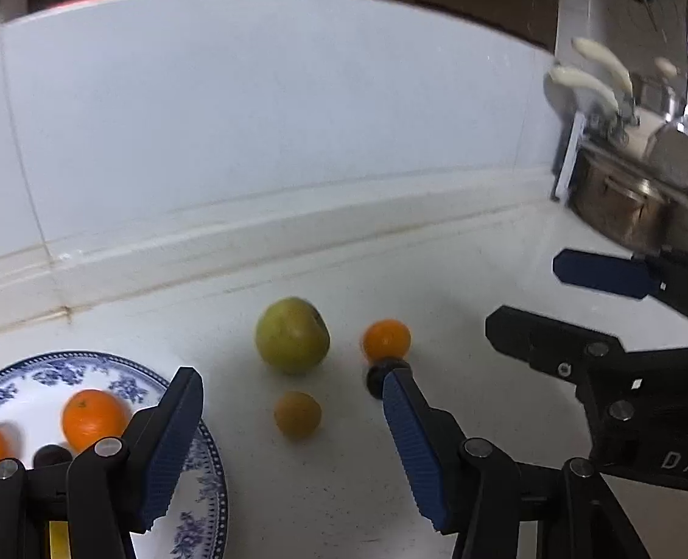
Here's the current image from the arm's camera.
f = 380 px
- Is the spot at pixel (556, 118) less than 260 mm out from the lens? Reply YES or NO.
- NO.
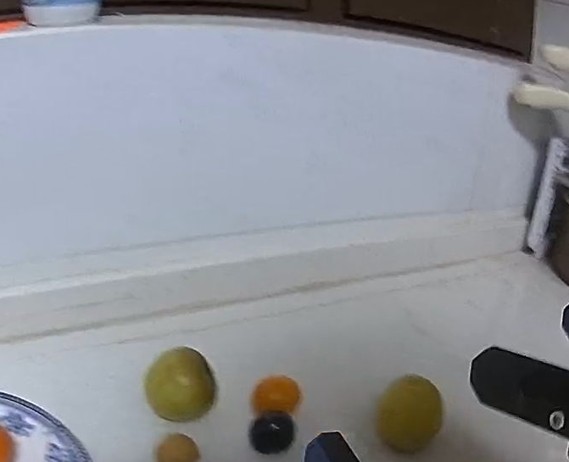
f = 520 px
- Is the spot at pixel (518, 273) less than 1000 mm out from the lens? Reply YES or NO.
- YES.
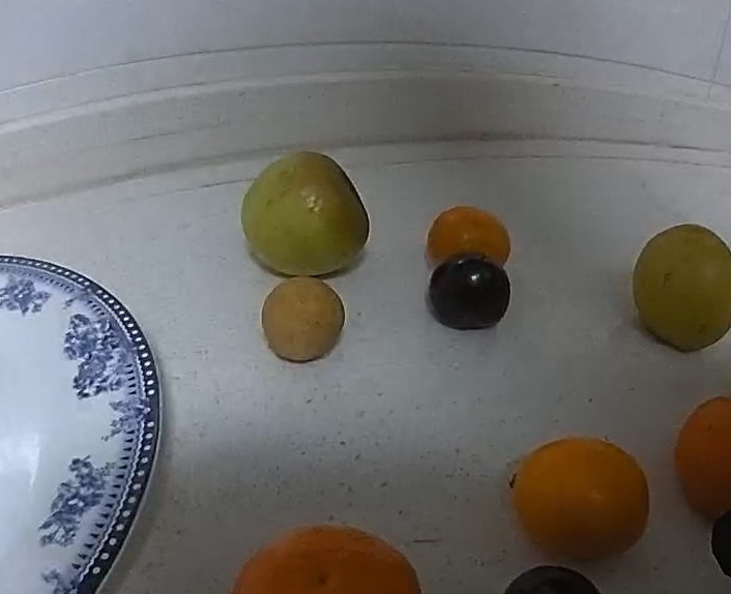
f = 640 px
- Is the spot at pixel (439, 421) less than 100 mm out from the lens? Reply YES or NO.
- NO.
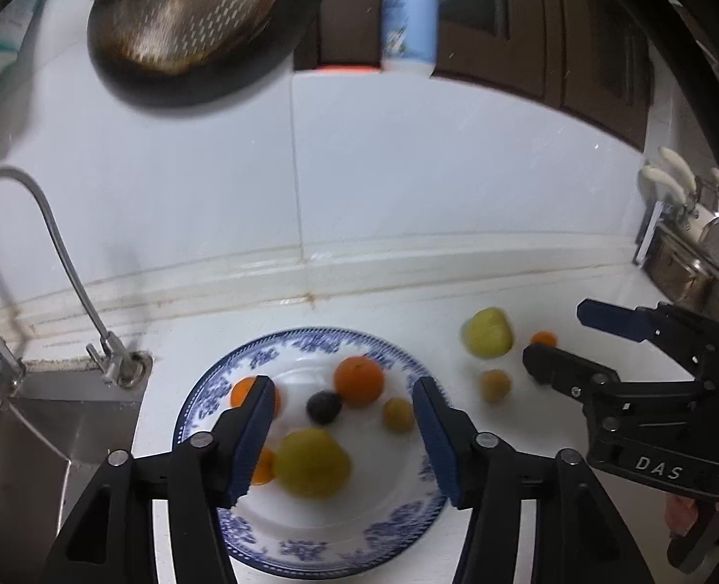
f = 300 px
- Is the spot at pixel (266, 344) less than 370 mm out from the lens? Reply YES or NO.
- YES.
